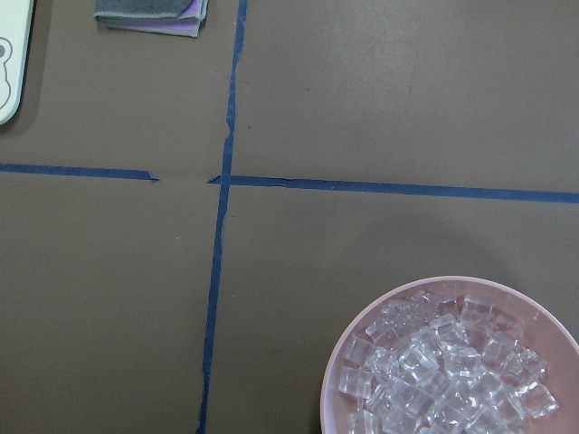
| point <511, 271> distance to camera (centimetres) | 40.4 |
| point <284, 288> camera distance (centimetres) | 42.6 |
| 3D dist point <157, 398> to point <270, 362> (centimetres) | 12.3 |
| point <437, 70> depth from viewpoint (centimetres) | 43.2 |
